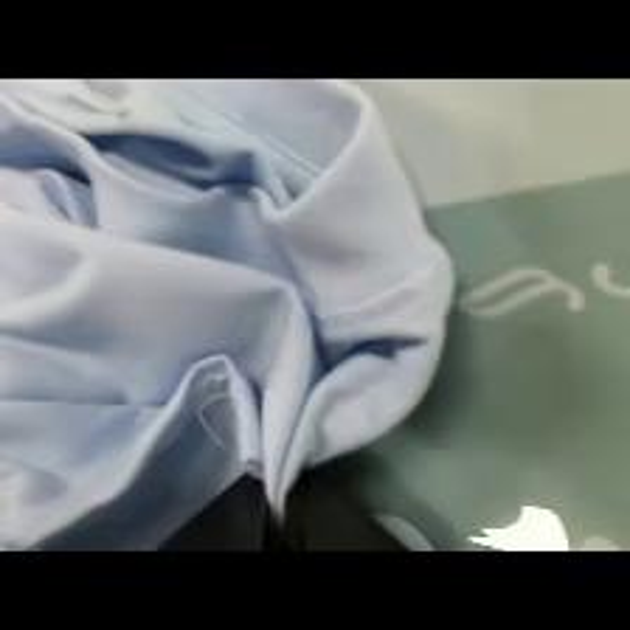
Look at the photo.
(1) The spot at 209,518 — depth?
Solution: 0.146 meters.
(2) How far off is the spot at 361,524 from whoever took this picture?
Solution: 0.143 meters.
(3) How far apart, point to point, are the spot at 209,518 and the spot at 361,524?
Solution: 0.034 meters.
